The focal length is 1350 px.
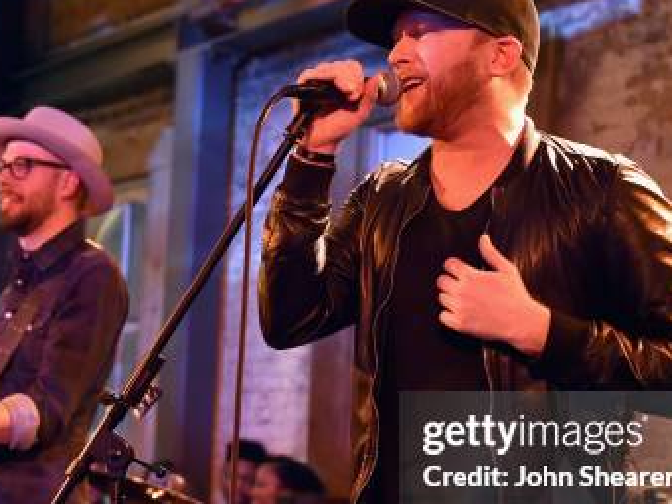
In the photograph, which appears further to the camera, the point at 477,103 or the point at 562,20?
the point at 562,20

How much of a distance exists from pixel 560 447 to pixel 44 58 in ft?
35.9

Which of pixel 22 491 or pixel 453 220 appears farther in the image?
pixel 22 491

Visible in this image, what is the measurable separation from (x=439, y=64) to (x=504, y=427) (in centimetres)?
75

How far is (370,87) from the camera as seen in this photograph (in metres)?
2.66

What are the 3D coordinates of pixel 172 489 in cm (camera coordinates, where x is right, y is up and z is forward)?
(-61, -88, 495)

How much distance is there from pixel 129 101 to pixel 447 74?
9.30 meters

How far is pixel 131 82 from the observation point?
37.4ft

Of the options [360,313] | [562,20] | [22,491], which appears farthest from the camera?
[562,20]

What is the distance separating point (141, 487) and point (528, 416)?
218 centimetres

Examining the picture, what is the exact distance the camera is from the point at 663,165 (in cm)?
727

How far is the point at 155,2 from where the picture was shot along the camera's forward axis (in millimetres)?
11438

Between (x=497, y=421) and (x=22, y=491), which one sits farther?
(x=22, y=491)

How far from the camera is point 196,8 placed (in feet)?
32.8

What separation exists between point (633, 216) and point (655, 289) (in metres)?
0.15

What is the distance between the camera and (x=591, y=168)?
2.64 metres

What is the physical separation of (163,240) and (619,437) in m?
8.48

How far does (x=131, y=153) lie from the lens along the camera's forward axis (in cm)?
1146

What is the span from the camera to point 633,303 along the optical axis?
2.50 meters

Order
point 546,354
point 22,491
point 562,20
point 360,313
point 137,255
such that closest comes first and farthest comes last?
point 546,354 → point 360,313 → point 22,491 → point 562,20 → point 137,255

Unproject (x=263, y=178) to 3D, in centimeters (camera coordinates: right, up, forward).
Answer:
(-14, 14, 262)

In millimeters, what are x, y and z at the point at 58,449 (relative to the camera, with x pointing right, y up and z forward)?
(-832, -592, 3988)

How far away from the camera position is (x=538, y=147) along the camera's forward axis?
8.98 feet
